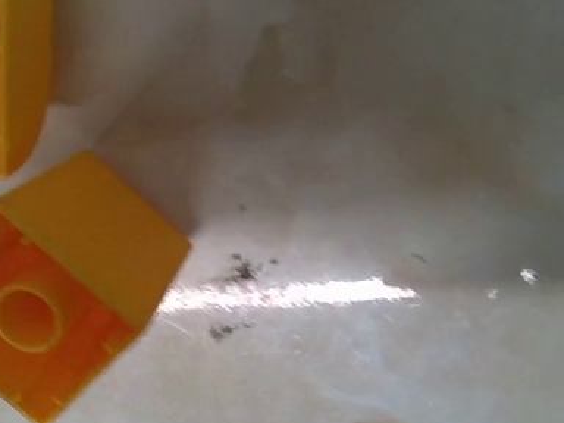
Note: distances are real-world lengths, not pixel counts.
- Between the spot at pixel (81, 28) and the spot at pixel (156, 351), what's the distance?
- About 77 mm apart.
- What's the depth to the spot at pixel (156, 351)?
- 140 mm.
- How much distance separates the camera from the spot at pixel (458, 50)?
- Maybe 115 mm.
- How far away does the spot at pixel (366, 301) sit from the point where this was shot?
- Roughly 132 mm from the viewpoint.
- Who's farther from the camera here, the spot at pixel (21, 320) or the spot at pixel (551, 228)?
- The spot at pixel (551, 228) lies farther out.
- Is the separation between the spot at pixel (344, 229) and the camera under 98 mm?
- Nope
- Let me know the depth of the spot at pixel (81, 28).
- It's 118 mm away.
